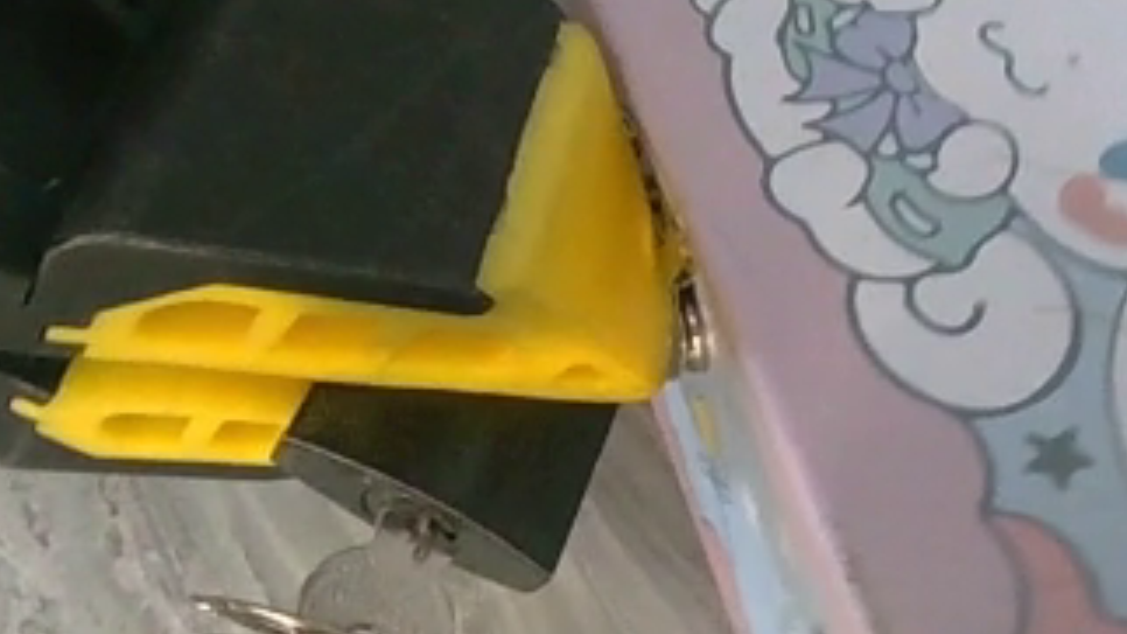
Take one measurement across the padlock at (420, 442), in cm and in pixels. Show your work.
Actual size ~ 3.1 cm
Edge pixels: (310, 399), (580, 505)
Size in pixels = sqrt((580 - 310)**2 + (505 - 399)**2) = 290 px
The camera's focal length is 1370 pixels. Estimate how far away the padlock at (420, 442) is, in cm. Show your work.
Depth = focal length * actual size / size in pixels = 1370 * 3.1 / 290 = 14.6 cm
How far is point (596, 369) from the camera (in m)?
0.142
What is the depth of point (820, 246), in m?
0.137
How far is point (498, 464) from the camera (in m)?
0.145
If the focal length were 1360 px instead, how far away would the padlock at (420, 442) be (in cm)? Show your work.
Depth = focal length * actual size / size in pixels = 1360 * 3.1 / 290 = 14.5 cm
